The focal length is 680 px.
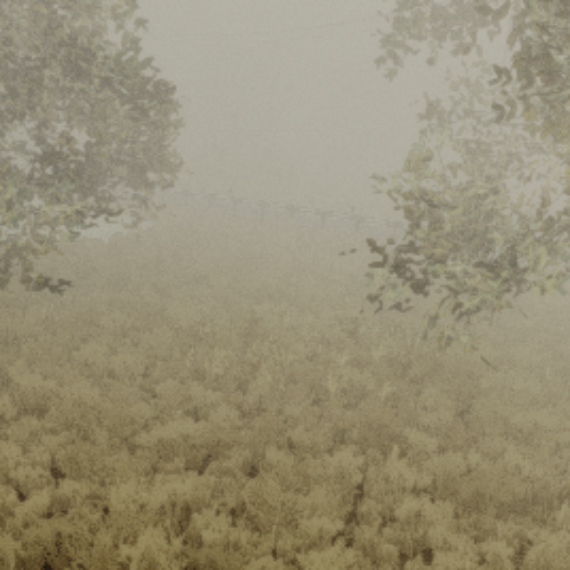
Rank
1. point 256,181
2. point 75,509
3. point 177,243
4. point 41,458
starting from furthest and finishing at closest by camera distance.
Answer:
point 256,181 → point 177,243 → point 41,458 → point 75,509

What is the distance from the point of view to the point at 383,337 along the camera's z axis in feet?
44.2

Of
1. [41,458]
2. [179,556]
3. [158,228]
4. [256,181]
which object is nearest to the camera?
[179,556]

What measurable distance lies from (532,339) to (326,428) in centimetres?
750

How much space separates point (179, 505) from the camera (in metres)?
7.11

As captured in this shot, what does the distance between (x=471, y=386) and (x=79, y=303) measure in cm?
944

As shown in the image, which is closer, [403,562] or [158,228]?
[403,562]

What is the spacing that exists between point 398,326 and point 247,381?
12.5 ft

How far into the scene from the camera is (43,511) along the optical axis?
716cm

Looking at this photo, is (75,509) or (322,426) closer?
(75,509)

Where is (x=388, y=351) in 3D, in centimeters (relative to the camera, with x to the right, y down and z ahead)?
(197, 134, 1278)

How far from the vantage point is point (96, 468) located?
7559 millimetres

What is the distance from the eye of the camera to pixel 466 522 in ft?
22.7

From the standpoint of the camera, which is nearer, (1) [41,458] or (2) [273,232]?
(1) [41,458]

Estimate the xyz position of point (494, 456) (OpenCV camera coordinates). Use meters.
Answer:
(2.75, 2.26, 8.56)

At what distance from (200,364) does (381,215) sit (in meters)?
32.3

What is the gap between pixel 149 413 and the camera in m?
9.57

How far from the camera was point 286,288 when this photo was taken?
18239 mm

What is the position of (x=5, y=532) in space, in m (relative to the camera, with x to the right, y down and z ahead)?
(-2.77, 2.48, 6.50)
